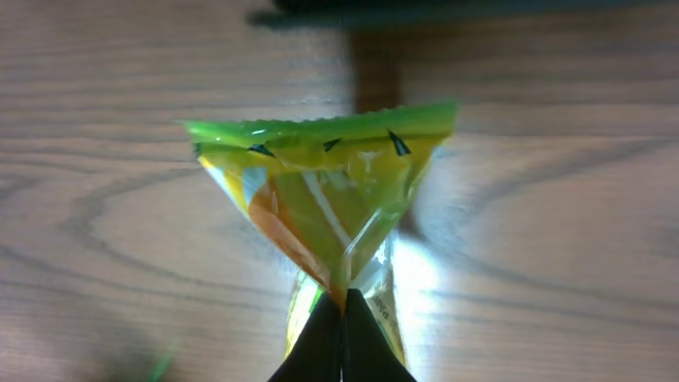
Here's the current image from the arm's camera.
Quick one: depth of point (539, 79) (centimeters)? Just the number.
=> 12.6
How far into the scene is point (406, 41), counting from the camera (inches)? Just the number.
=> 5.1
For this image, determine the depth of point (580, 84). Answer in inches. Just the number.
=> 4.9
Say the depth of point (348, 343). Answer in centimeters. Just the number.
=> 6.6
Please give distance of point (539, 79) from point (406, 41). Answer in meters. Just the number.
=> 0.051
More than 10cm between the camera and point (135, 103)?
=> Yes.
